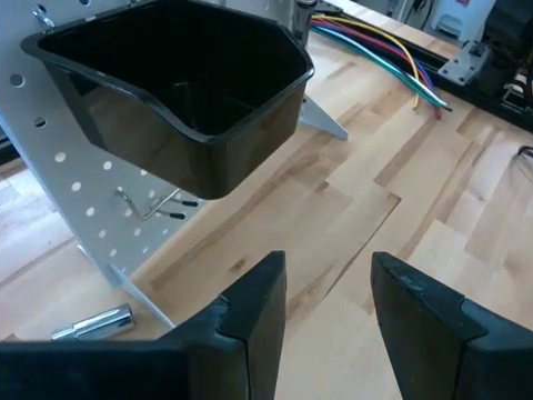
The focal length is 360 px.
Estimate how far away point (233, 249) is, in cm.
36.0
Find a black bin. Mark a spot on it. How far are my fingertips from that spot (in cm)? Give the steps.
Where the fingertips would meet: pixel (330, 266), depth ≈ 11.0 cm
Black bin: pixel (201, 70), depth ≈ 23.7 cm
Forward = object depth - fingertip depth = 23.7 - 11.0 = 12.7 cm
Right of the fingertips ≈ -7.3 cm
Down from the fingertips ≈ -10.7 cm
Distance = √(forward² + right² + down²) = √(12.7² + (-7.3)² + (-10.7)²) = 18.1 cm
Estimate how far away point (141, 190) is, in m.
0.28
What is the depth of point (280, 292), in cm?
8.7
